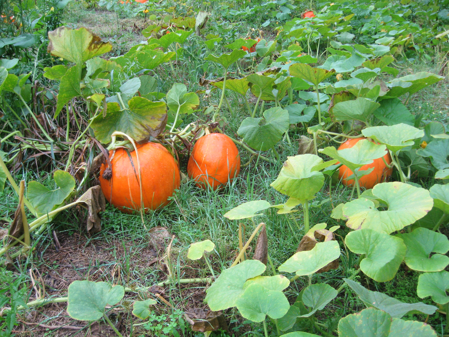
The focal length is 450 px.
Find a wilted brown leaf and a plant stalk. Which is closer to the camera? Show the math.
Wilted brown leaf: pixel (94, 207), depth ≈ 157.6 cm
Plant stalk: pixel (221, 98), depth ≈ 199.3 cm
Compare the depths: 157.6 < 199.3
Closer: wilted brown leaf
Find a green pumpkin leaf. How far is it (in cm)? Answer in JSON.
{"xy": [389, 302], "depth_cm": 117.5}
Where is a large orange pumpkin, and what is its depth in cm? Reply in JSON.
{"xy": [151, 175], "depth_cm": 169.4}
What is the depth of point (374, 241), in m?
1.252
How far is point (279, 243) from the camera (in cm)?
151.7
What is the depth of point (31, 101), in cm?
199.9
